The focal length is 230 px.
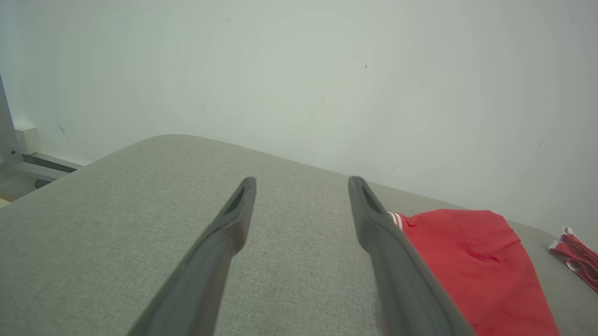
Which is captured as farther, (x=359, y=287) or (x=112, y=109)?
(x=112, y=109)

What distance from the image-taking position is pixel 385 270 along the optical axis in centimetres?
6.8

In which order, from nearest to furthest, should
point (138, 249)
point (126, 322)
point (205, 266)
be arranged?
point (205, 266) < point (126, 322) < point (138, 249)

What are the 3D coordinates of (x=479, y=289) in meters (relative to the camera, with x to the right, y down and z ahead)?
(0.193, 0.121, 0.236)

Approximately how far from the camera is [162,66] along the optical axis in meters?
0.59

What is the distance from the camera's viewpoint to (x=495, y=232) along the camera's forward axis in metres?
0.28

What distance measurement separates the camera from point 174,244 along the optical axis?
239 mm

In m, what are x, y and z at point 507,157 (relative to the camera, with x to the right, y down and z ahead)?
(0.611, -0.056, 0.646)

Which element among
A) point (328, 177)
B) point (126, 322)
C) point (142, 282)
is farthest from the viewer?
point (328, 177)

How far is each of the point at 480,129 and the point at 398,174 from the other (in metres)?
0.25

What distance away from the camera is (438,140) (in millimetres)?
637

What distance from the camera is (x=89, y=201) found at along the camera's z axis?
0.874 feet

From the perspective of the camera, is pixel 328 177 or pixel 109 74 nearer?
pixel 328 177

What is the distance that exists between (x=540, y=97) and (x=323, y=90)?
57.9 centimetres

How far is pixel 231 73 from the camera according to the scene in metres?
0.59

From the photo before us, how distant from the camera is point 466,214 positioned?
0.30 metres

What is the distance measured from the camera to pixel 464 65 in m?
0.55

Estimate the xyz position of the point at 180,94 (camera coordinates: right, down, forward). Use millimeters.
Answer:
(-328, -229, 617)

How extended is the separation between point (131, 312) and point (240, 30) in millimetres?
598

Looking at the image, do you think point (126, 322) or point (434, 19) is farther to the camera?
point (434, 19)

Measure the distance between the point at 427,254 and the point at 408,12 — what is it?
1.790 ft

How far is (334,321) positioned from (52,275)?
10.09 inches

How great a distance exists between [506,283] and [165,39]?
31.79 inches
